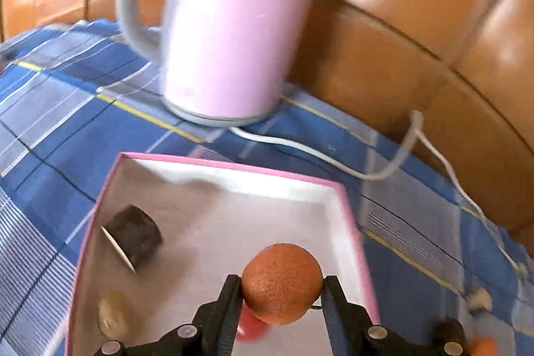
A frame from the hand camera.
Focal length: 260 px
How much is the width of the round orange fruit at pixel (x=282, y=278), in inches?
1.3
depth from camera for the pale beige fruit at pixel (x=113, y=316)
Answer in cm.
11.4
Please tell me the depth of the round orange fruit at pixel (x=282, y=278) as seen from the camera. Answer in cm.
10.2
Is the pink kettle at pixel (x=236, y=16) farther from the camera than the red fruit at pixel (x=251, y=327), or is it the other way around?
pink kettle
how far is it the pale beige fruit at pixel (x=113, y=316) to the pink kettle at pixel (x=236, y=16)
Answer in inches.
9.4
